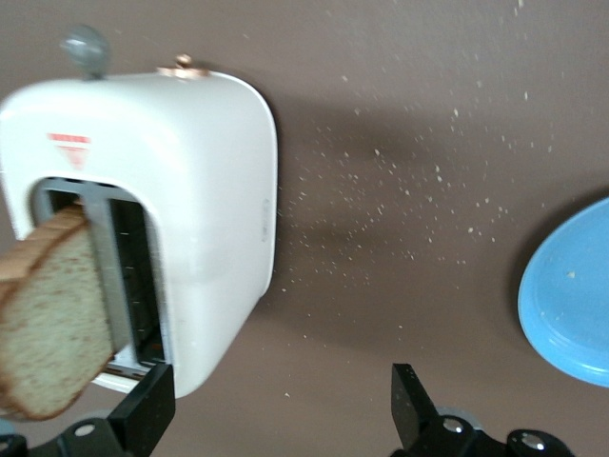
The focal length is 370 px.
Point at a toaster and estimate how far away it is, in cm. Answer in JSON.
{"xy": [166, 152], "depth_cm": 19.0}
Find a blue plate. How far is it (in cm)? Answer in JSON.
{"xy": [563, 297], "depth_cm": 33.4}
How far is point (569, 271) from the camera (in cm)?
32.3
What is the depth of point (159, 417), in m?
0.135
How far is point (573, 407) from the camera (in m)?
0.387
